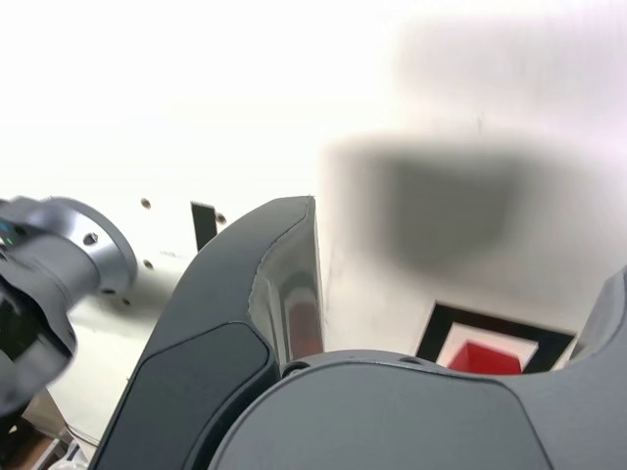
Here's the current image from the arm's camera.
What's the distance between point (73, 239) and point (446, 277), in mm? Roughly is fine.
About 295mm
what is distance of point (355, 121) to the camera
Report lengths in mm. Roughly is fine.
About 222mm
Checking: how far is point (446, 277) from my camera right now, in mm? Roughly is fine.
About 265mm
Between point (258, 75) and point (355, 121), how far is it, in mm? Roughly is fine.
About 62mm
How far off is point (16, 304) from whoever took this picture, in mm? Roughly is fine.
About 268mm
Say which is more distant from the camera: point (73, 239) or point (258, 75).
Point (73, 239)
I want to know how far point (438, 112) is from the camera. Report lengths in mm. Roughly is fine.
About 207mm
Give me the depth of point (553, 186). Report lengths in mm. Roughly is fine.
About 213mm
